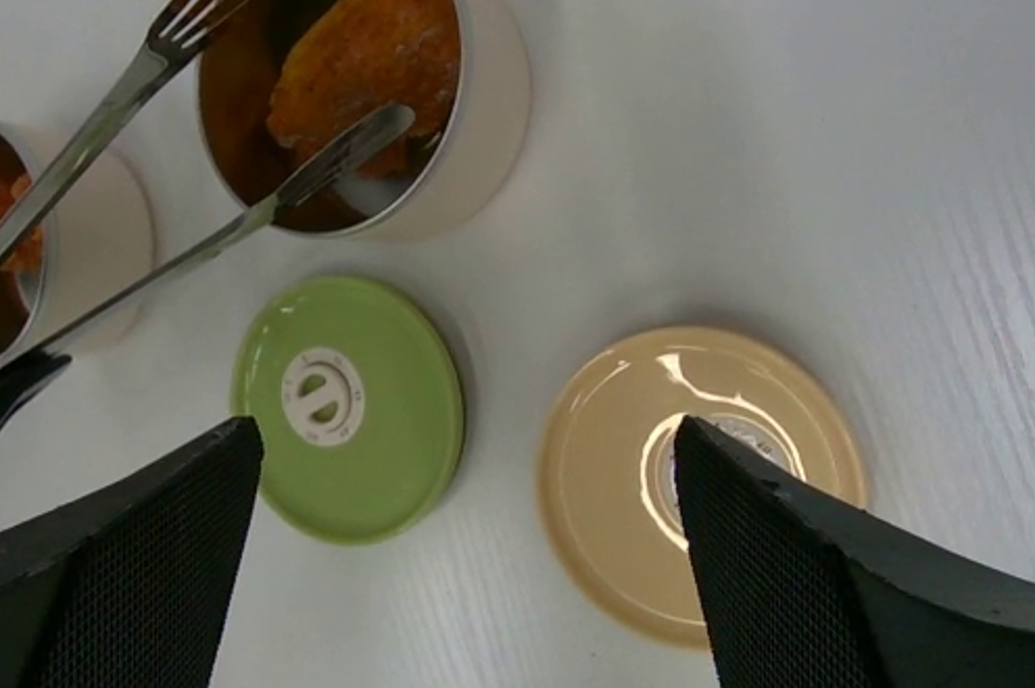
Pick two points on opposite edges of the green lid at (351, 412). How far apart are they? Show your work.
Real size: about 11.1 cm
Endpoints: (307, 283), (392, 531)
Apparent size = sqrt((392 - 307)^2 + (531 - 283)^2) = 262 px
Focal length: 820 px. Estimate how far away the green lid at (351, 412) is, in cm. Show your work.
Depth = focal length * real size / apparent size = 820 * 11.1 / 262 = 34.7 cm
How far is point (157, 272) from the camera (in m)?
0.376
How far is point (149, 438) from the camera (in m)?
0.411
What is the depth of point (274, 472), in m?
0.366
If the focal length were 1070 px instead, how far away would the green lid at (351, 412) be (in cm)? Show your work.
Depth = focal length * real size / apparent size = 1070 * 11.1 / 262 = 45.3 cm
